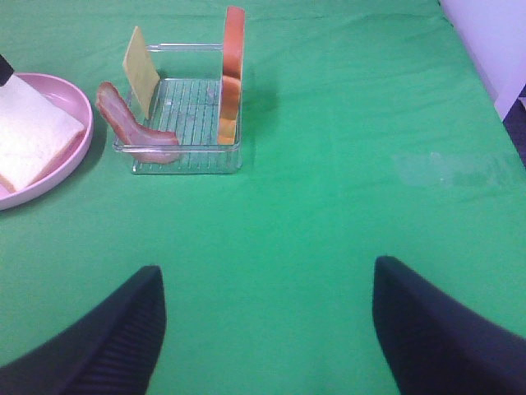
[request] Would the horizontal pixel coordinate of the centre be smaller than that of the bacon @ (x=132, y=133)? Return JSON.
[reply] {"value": "no"}
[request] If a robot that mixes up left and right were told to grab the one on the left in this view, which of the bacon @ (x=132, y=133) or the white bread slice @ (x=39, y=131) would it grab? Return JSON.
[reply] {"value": "the bacon"}
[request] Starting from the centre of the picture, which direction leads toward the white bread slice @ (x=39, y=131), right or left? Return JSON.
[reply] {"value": "left"}
